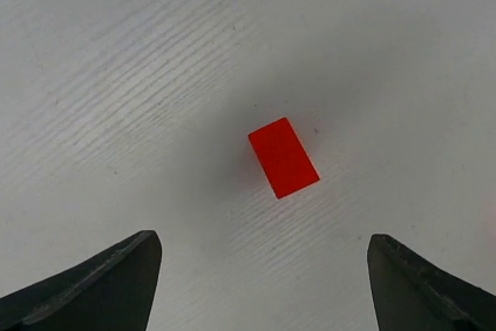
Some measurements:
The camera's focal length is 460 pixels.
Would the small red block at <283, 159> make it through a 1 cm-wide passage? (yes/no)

no

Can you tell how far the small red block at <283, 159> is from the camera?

Around 25 cm.

